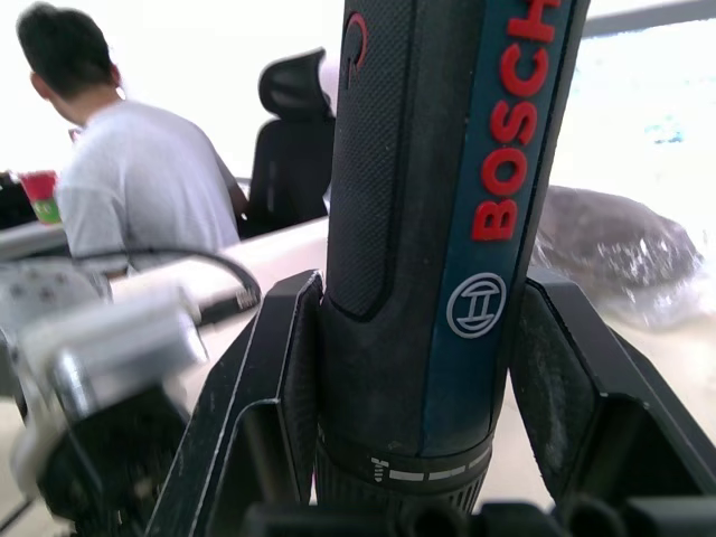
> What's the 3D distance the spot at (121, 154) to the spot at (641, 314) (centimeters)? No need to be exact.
91
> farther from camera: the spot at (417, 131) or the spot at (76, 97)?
spot at (76, 97)
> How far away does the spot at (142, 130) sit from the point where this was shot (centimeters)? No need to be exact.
90
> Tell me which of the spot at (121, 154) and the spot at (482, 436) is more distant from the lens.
spot at (121, 154)
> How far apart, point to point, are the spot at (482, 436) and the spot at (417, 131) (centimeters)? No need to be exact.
6
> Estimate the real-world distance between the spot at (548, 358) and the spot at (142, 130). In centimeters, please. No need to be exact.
100
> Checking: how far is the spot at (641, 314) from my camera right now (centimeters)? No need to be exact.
35
